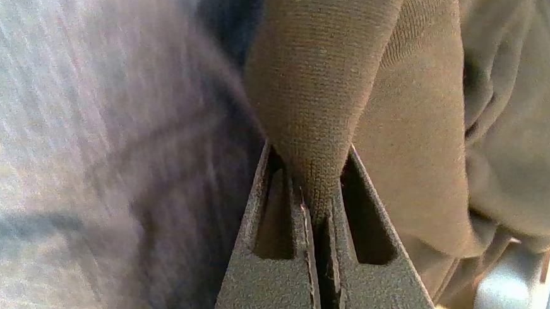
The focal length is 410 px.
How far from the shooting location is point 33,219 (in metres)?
0.14

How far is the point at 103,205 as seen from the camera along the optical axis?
16.2 centimetres

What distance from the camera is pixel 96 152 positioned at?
0.16 metres

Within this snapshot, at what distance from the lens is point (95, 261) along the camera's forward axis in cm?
16.3

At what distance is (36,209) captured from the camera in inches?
5.70

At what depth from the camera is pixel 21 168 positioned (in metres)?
0.14

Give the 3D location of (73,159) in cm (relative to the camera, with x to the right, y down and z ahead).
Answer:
(-7.5, 0.2, 15.1)

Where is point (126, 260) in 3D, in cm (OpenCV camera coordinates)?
(-6.3, 4.5, 17.3)

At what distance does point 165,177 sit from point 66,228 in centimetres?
4.2

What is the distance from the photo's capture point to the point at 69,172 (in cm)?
15.1

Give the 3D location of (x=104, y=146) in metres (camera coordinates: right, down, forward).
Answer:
(-0.065, -0.003, 0.157)

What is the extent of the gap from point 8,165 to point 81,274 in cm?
5.1

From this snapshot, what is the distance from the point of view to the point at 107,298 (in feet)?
0.56

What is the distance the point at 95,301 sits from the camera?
0.17m
